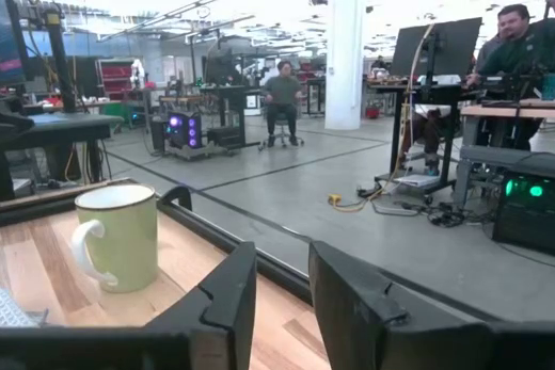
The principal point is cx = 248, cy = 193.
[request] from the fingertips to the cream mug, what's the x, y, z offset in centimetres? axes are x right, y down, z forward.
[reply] (-16.3, 2.6, 28.9)
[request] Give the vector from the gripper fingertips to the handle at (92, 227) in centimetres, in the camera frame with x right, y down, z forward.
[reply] (-18.5, 1.9, 27.6)
